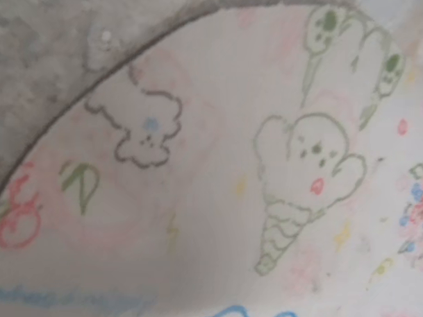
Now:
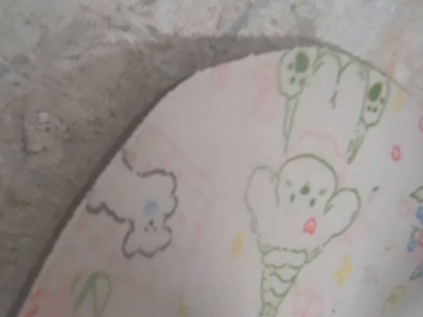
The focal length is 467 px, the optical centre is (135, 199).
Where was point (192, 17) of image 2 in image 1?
out of view
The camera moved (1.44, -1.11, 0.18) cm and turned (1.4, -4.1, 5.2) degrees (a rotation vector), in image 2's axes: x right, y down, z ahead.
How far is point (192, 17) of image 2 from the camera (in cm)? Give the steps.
Match in image 1: out of view, so can't triangulate
Estimated depth ≈ 8.8 cm
